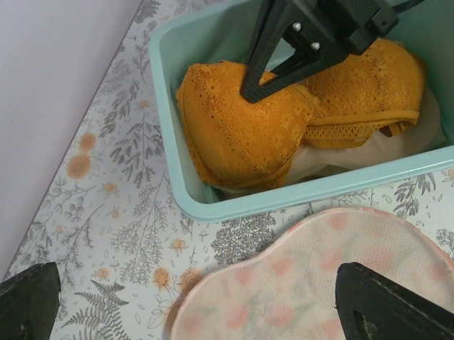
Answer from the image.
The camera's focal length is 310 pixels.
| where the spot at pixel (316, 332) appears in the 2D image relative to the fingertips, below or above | below |
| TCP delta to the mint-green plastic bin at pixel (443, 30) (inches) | 9.1 to the right; 2.7 up; 9.7 forward |
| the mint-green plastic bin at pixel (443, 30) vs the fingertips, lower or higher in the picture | higher |
